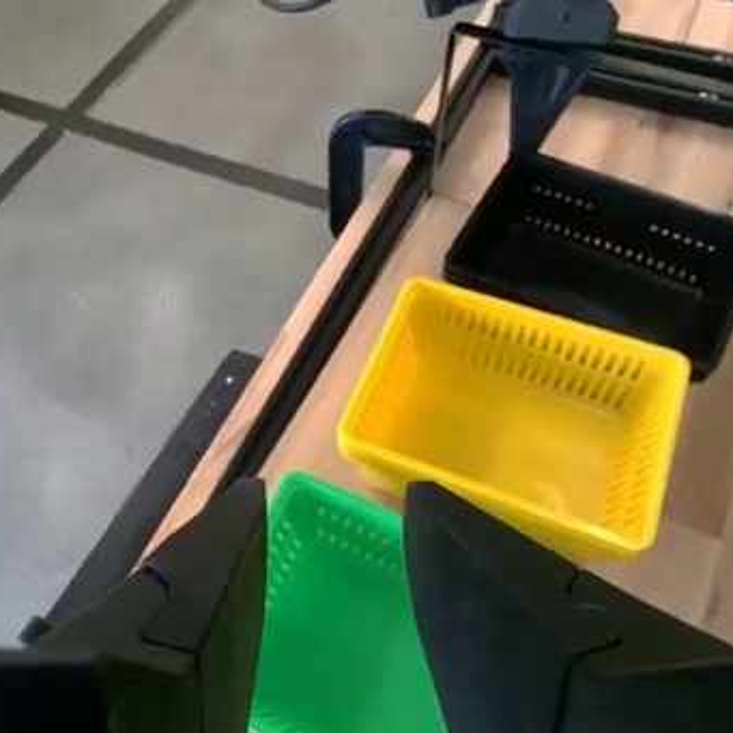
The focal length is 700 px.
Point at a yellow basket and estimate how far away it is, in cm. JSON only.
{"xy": [516, 405], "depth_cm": 42.2}
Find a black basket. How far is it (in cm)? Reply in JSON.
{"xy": [577, 246], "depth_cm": 48.8}
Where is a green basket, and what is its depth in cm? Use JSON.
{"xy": [345, 710], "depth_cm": 35.0}
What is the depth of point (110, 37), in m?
2.250
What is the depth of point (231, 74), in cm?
208.6
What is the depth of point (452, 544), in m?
0.084
